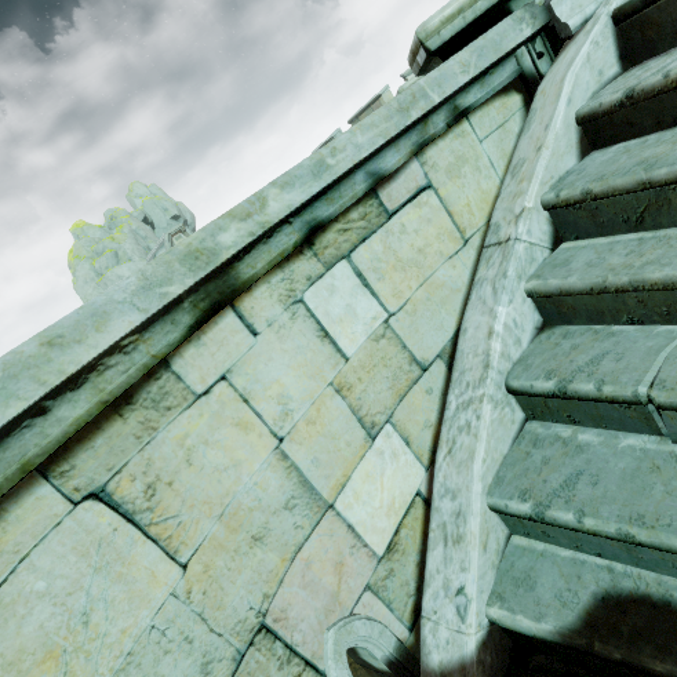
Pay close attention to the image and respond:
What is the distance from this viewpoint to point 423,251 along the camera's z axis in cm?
254

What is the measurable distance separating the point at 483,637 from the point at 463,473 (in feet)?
2.20

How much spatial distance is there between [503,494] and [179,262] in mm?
1698

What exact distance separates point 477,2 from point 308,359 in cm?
224

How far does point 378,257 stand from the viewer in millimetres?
2381

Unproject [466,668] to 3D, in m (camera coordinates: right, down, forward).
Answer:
(0.53, 1.35, 1.80)

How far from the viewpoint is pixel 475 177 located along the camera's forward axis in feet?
8.61

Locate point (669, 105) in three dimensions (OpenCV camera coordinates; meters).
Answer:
(1.47, -1.04, 1.88)

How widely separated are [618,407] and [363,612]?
1.46m

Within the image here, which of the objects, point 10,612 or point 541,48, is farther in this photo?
point 541,48

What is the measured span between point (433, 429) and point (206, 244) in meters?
1.59

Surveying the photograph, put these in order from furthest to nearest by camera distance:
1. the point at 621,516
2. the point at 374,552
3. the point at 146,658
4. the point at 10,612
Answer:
the point at 374,552 → the point at 621,516 → the point at 146,658 → the point at 10,612

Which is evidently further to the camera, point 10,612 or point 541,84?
point 541,84

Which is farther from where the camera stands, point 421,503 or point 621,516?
point 421,503

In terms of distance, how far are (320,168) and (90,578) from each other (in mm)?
1813

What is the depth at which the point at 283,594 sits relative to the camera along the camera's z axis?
5.96 ft

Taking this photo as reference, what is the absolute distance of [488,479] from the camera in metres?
2.07

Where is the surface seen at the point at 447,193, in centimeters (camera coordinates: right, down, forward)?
(65, -86, 257)

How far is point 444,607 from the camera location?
1.96 meters

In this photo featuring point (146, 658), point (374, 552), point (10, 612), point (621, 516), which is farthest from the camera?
point (374, 552)

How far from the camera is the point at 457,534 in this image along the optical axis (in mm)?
2018

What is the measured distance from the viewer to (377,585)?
213 centimetres

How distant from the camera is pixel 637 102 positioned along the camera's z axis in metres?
1.96
